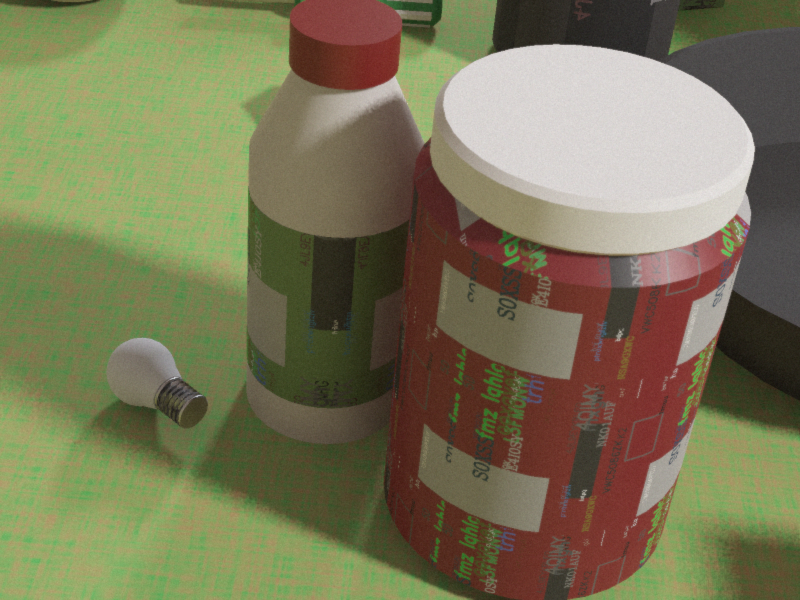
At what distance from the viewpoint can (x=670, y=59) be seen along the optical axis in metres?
0.55

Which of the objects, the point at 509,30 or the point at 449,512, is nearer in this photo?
the point at 449,512

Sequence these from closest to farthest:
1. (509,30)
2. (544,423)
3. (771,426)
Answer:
(544,423) < (771,426) < (509,30)

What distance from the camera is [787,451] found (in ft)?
1.42

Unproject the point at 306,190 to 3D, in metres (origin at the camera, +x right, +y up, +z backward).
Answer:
(-0.025, 0.030, -0.364)

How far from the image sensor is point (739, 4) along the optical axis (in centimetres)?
70.2

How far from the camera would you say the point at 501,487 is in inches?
13.60

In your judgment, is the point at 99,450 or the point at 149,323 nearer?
the point at 99,450

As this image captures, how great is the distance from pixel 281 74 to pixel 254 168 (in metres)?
0.24

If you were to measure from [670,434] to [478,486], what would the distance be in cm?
5.1

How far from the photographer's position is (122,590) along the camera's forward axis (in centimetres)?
36.8

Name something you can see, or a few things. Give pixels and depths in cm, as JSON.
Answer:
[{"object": "bottle", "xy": [330, 226], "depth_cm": 37.0}]

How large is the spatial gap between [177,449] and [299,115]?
115 mm

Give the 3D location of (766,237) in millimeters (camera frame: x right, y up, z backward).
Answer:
(142, 24, -523)

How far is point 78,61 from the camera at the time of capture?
60.0cm

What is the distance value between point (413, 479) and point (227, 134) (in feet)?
0.78

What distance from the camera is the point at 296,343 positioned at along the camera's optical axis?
15.63 inches

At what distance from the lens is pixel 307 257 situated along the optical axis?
0.38m
